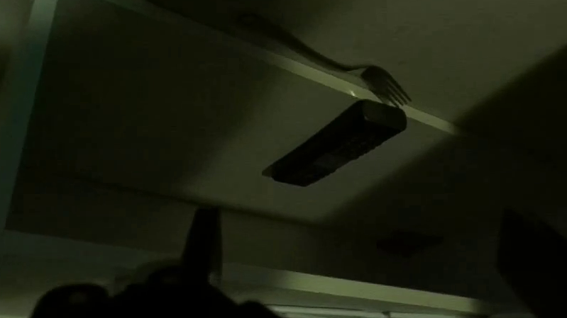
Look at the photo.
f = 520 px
depth reading for the spot at (534, 200) = 75.5 centimetres
nearer item, the spot at (136, 230) vs the spot at (546, 60) = The spot at (546, 60)
the spot at (534, 200) / the spot at (383, 173) distance = 24.8 centimetres
the spot at (491, 106) z-depth = 51.1 centimetres
